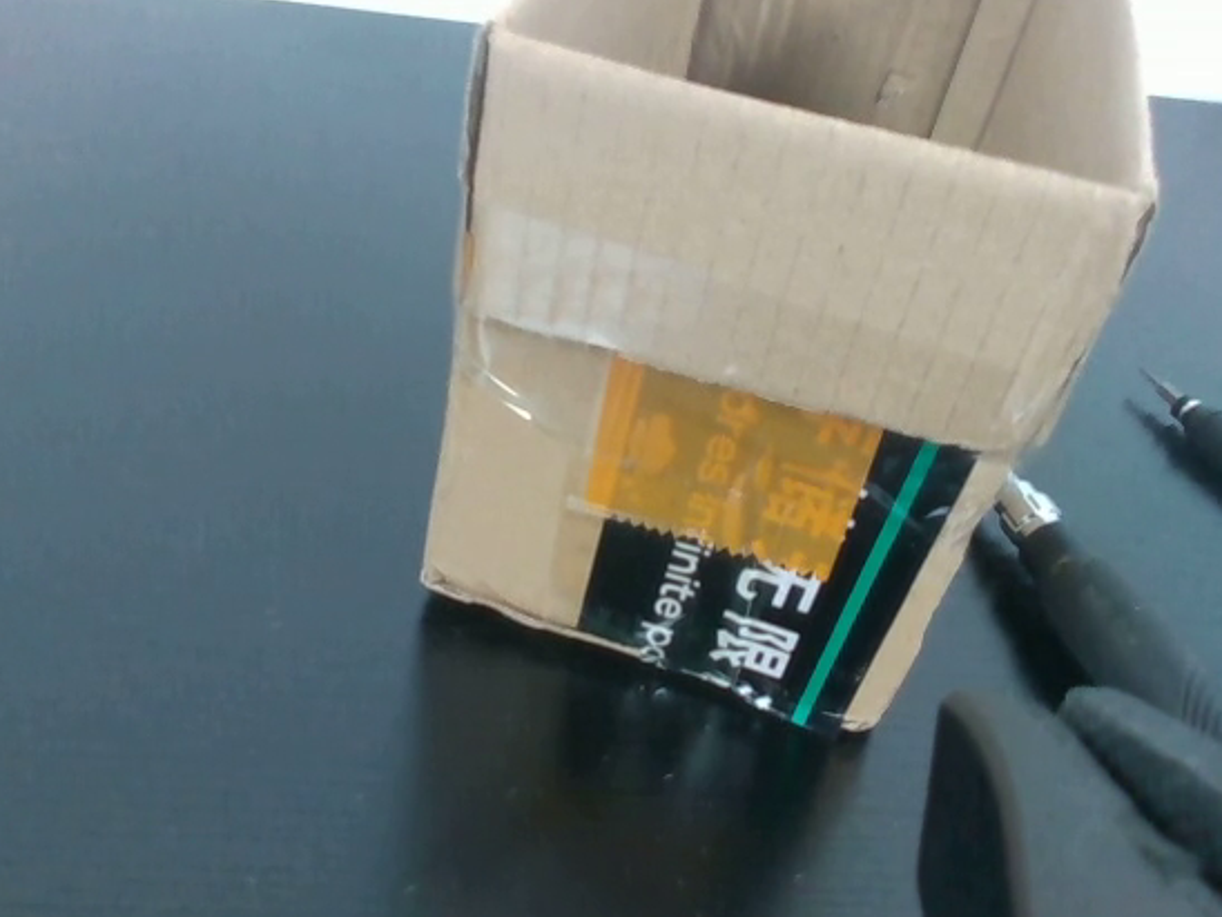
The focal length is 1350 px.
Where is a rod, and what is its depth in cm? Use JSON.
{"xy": [1205, 431], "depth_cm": 38.1}
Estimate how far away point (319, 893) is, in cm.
24.4
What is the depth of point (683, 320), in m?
0.234
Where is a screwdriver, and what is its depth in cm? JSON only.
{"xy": [1124, 621], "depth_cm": 30.1}
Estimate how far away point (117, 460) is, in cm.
32.4
